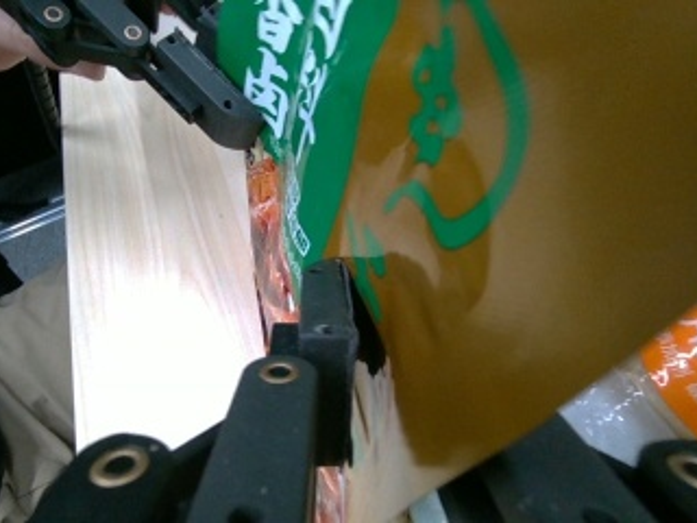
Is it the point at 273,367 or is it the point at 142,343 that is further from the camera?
the point at 142,343

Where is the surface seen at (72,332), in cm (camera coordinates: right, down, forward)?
(-14.9, 3.8, 24.4)

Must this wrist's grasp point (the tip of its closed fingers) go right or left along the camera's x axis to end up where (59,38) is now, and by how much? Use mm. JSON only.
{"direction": "left", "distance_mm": 89}

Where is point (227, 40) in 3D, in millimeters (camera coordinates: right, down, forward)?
(-39, -71, 150)

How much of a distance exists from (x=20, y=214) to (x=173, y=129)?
3.745ft

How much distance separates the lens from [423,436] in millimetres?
71

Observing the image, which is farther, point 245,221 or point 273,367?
point 245,221

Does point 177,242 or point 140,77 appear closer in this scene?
point 140,77

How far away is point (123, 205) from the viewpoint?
11.35 inches

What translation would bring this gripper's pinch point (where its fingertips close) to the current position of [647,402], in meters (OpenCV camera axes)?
(0.089, 0.035, 0.035)

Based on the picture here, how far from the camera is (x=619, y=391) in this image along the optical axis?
0.150 m

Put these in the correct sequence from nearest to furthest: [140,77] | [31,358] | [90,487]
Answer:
[90,487], [140,77], [31,358]

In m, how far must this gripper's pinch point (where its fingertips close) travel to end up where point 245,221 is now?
0.167

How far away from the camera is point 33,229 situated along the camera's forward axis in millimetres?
1177

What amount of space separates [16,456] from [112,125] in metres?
0.242

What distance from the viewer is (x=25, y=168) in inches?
42.00

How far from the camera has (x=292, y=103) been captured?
4.99 inches

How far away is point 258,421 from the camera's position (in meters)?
0.060

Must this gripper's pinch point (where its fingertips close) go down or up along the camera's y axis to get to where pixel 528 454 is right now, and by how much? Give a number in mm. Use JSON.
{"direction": "down", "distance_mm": 17}

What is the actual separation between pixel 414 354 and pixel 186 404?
0.173 metres

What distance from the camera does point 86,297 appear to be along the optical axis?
0.256 meters

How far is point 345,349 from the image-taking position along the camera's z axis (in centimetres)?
7.8

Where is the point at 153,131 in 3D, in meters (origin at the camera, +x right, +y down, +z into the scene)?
(-0.136, -0.091, 0.320)

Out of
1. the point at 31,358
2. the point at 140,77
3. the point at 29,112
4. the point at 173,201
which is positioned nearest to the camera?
the point at 140,77

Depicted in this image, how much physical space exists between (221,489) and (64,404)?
13.85 inches
